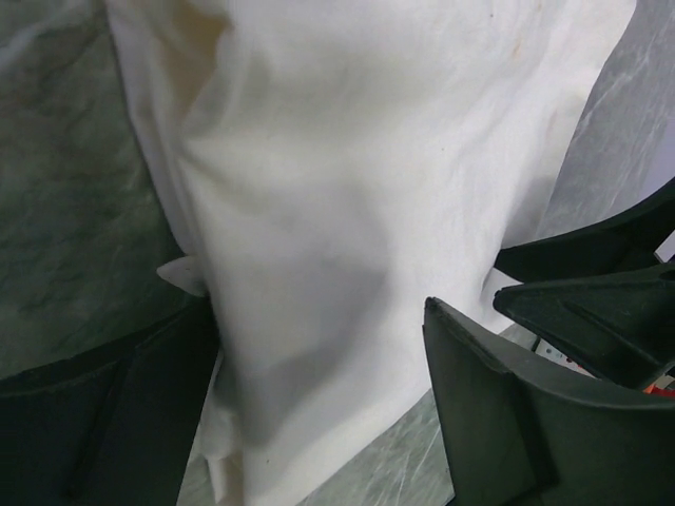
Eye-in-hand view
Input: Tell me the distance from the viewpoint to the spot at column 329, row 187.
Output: 13.3 cm.
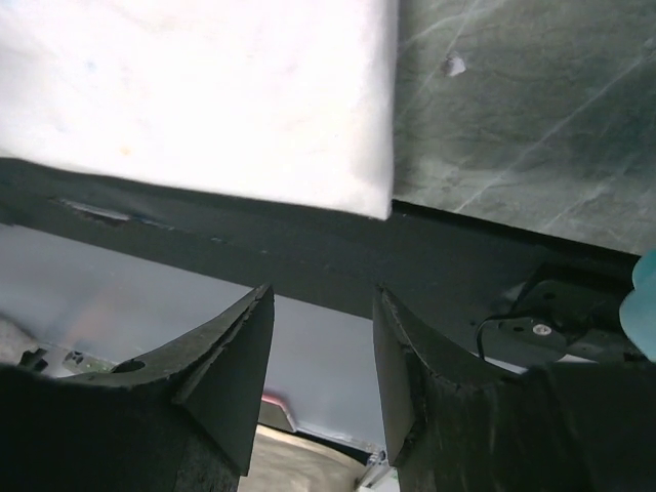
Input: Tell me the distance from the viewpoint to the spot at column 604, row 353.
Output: 24.2 cm.
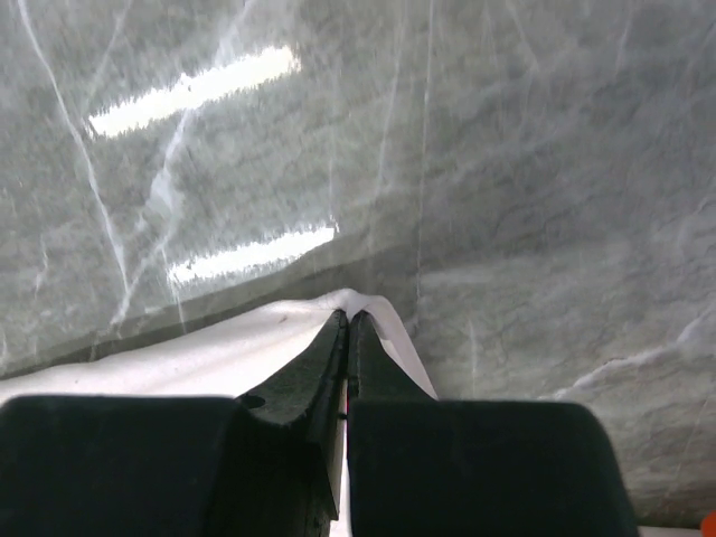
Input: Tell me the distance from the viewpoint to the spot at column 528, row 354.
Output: 17.7 cm.
